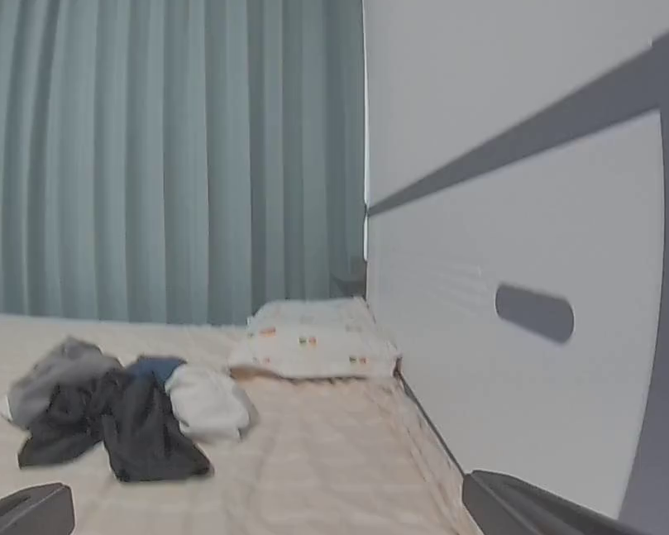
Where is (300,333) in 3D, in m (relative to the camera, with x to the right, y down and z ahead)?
(-0.084, 0.167, 1.075)

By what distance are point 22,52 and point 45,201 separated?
86.5cm

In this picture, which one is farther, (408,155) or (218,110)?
(218,110)

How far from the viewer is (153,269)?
74.48 inches

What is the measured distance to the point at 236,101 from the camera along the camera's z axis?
1871 millimetres

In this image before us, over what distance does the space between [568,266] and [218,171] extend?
174.8cm

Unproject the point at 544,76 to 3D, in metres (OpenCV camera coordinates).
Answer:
(0.207, -0.180, 0.381)

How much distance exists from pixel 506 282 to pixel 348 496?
13.45 inches

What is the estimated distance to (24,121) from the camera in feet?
5.886

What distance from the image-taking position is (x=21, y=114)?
179.5 cm

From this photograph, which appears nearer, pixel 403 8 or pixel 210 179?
pixel 403 8

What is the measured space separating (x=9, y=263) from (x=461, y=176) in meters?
2.227

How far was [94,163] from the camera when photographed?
183.9 cm

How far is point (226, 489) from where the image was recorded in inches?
20.97

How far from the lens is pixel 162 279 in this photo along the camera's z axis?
6.222 feet

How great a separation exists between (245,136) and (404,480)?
166.1cm

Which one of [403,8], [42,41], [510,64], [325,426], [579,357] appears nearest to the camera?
[579,357]

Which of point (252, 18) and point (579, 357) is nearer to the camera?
point (579, 357)

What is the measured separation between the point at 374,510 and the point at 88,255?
1883 millimetres

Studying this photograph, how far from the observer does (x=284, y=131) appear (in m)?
1.921

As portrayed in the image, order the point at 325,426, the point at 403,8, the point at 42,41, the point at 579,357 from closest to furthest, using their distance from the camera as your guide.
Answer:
the point at 579,357 < the point at 325,426 < the point at 403,8 < the point at 42,41

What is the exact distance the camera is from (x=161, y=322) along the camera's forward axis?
190.7 cm

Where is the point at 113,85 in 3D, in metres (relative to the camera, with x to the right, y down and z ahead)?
(-1.052, -0.904, 1.819)
